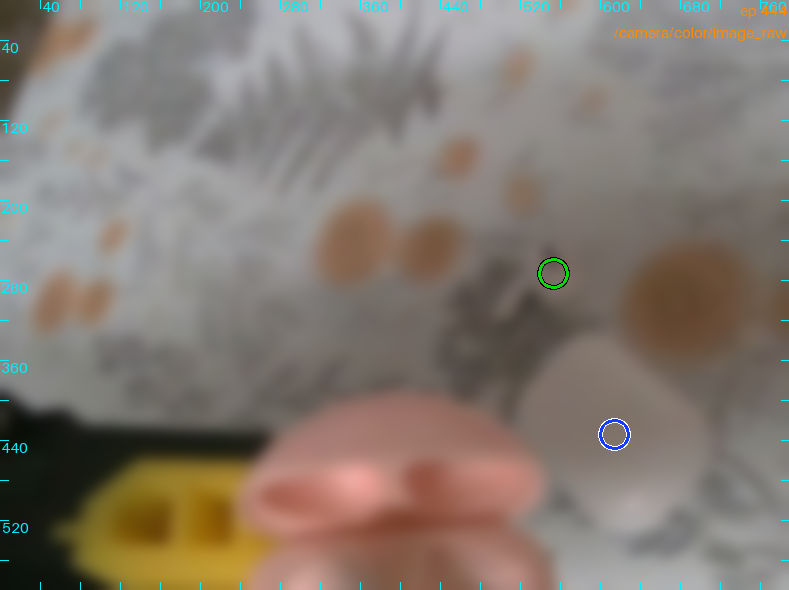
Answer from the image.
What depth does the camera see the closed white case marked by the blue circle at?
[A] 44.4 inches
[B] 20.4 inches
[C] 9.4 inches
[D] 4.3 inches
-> [C]
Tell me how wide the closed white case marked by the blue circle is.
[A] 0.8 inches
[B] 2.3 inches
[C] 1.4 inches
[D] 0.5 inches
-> [B]
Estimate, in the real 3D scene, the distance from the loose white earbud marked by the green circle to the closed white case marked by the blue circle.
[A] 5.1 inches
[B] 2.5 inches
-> [B]
